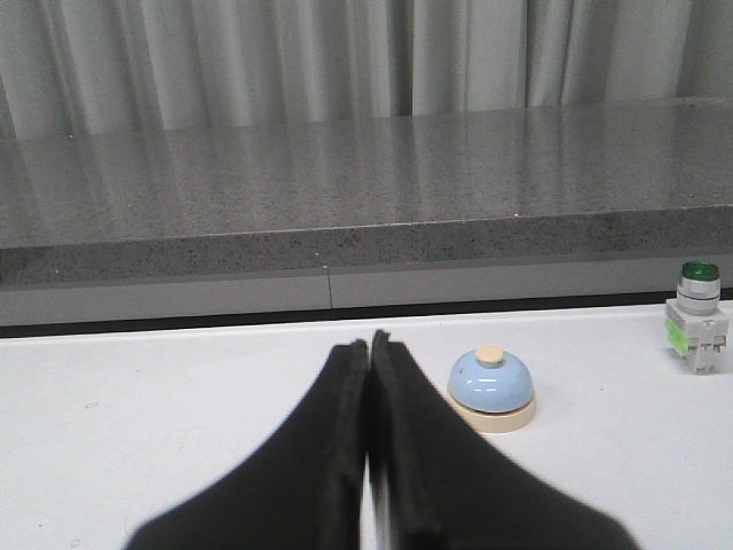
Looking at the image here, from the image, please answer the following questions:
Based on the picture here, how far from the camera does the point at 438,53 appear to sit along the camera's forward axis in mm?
1068

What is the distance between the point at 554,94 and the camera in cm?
108.1

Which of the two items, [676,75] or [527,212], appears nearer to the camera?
[527,212]

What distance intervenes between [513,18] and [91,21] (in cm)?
78.1

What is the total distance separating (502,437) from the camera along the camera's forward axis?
1.252 ft

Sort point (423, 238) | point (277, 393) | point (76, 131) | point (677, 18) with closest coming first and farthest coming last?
point (277, 393)
point (423, 238)
point (677, 18)
point (76, 131)

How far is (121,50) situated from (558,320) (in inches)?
38.90

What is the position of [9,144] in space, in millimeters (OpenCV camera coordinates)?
(-690, -202, 1092)

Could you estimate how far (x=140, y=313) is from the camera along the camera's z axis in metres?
0.559

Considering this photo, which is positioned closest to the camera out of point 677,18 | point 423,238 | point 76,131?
point 423,238

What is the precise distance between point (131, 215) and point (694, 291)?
0.519 meters

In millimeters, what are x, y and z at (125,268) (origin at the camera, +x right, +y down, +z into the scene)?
(-227, 18, 529)

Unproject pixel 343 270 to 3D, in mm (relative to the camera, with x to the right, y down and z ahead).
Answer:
(-23, 20, 531)

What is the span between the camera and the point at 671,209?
49.1 centimetres

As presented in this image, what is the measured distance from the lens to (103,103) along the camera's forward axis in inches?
44.52

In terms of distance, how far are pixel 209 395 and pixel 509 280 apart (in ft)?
0.949

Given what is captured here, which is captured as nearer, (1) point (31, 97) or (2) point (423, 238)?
(2) point (423, 238)

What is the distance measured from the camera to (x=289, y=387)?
17.70 inches

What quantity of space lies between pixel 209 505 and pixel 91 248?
51.7 centimetres

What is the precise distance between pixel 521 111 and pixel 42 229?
0.808 m

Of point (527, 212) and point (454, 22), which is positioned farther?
point (454, 22)

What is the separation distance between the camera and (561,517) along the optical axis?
6.0 cm

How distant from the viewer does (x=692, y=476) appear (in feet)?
1.110
